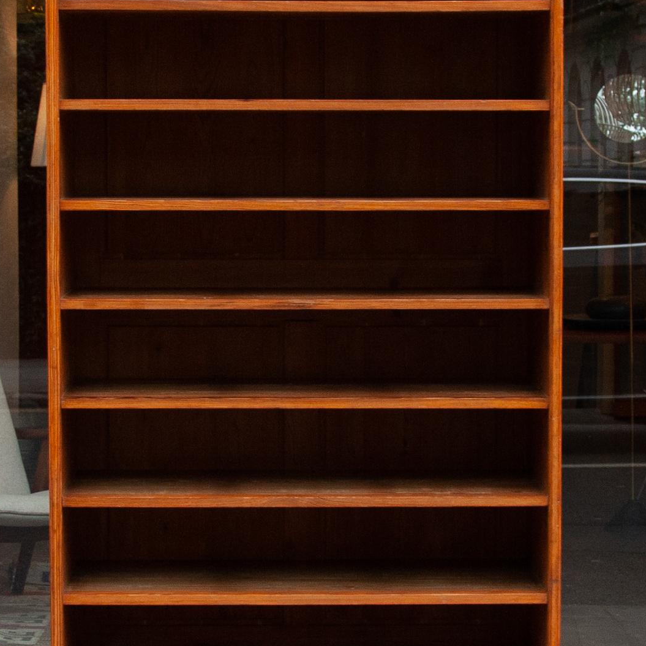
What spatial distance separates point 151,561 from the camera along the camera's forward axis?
3742 mm

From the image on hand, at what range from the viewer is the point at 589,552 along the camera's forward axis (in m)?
4.84

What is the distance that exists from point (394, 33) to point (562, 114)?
2.03 feet

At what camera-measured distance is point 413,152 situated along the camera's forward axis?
382 centimetres

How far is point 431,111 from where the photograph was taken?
3492mm

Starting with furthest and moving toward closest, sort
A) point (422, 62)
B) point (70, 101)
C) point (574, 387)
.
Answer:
point (574, 387)
point (422, 62)
point (70, 101)

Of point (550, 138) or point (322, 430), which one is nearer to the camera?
point (550, 138)

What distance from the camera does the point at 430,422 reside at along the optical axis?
388cm

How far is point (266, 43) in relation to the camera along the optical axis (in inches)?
149

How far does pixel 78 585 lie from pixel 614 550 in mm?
2018

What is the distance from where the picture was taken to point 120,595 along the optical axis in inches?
129

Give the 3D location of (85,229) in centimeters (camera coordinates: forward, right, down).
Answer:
(375, -57, -22)

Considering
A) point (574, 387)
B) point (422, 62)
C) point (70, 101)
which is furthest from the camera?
point (574, 387)

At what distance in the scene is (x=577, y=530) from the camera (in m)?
4.84

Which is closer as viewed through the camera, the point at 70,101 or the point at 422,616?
the point at 70,101

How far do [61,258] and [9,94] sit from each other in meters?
1.75

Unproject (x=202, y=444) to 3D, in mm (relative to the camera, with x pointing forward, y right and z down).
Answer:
(3806, -295, 296)

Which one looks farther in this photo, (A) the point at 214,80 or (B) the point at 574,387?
(B) the point at 574,387

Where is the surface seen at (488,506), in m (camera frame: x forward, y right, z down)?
(3.30, 0.35, 0.39)

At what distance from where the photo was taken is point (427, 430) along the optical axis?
12.7 ft

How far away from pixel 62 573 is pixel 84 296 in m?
0.58

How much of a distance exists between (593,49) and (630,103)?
0.20m

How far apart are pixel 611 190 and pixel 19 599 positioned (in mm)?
2233
